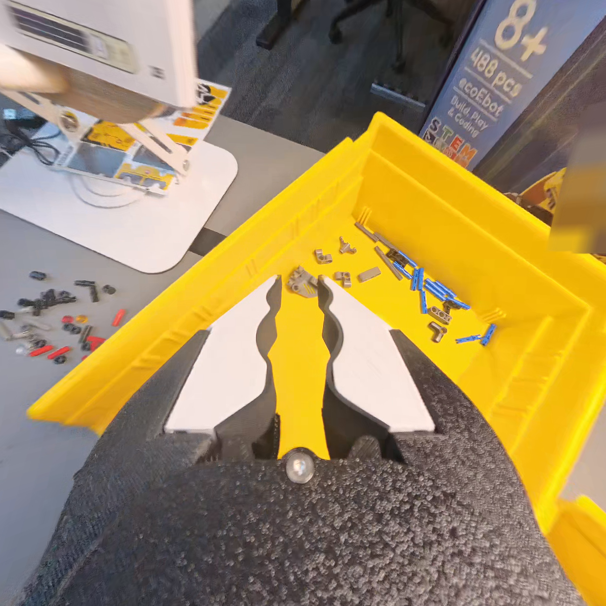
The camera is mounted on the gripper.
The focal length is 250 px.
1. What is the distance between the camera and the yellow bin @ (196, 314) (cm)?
17.2 cm
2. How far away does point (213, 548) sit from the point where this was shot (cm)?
4.1 cm
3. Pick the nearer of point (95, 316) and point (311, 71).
point (95, 316)
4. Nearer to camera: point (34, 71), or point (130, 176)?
point (34, 71)
